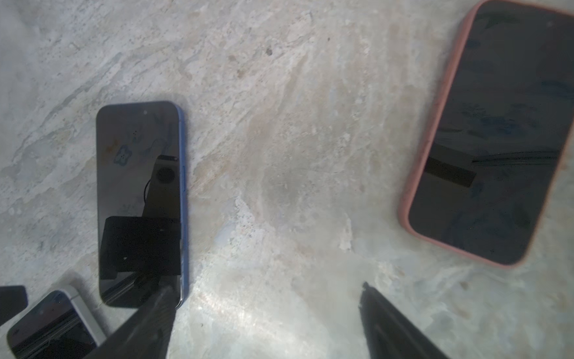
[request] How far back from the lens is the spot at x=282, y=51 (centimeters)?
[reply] 16.4 cm.
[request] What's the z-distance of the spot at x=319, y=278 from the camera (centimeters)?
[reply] 16.2 cm.
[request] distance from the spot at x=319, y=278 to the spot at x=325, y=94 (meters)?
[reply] 0.125 m.
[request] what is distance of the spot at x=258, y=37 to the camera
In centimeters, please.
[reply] 16.4 cm.
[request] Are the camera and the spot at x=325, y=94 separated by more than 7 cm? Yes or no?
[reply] Yes.
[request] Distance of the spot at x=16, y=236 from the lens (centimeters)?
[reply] 17.1 cm.
